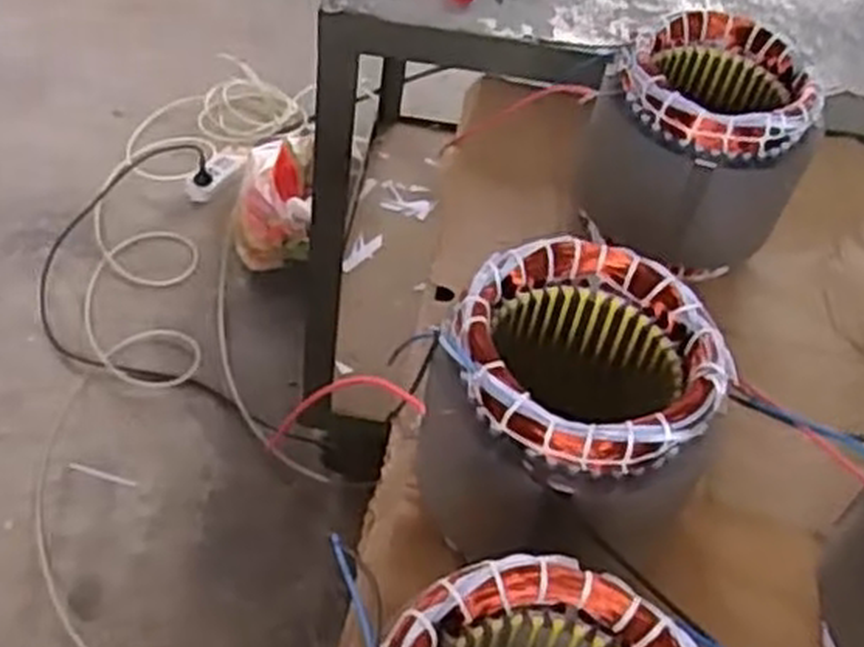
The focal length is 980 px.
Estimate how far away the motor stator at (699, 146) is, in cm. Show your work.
Opposite edges: (752, 19), (643, 255)
Real size ≈ 19.5 cm
Apparent size = √((752 − 643)² + (255 − 19)²) = 260 px
Distance from the camera = focal length × real size ÷ apparent size = 980 × 19.5 ÷ 260 = 73.5 cm
